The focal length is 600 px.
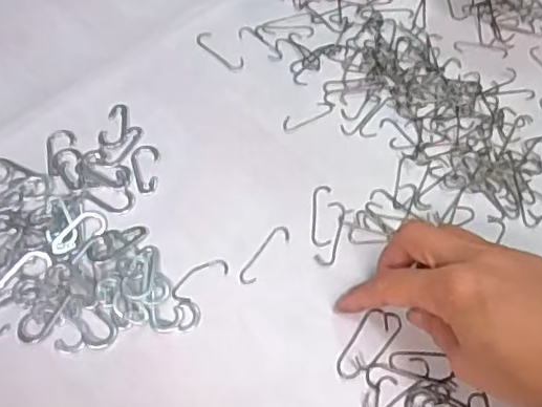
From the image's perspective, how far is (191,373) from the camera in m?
0.326

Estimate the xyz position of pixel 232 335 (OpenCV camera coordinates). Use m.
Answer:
(-0.022, 0.074, 0.337)

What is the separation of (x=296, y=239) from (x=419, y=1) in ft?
0.770

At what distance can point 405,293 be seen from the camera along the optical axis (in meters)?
0.295

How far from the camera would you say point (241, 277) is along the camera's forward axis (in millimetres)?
354

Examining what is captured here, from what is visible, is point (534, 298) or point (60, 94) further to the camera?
point (60, 94)

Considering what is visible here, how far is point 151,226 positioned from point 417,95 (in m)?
0.207

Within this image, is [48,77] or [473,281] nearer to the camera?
[473,281]

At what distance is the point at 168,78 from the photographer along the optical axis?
1.407 feet

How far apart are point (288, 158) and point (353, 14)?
0.145m

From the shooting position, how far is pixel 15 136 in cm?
39.7

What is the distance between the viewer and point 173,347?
33.3 cm

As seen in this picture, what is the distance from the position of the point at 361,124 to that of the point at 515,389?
210 mm

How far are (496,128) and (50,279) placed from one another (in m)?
0.305

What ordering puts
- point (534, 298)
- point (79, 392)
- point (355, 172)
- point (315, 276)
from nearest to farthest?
point (534, 298)
point (79, 392)
point (315, 276)
point (355, 172)

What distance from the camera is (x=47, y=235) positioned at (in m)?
0.357

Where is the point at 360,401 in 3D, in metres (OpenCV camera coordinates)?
(0.047, 0.105, 0.320)

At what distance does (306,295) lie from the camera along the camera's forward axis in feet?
1.152

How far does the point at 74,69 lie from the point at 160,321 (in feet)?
0.650

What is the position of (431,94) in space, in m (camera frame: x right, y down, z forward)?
(0.113, -0.077, 0.425)

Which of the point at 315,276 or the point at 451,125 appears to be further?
the point at 451,125

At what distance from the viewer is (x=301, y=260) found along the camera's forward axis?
36.1 cm

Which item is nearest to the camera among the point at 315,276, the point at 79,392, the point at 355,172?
the point at 79,392
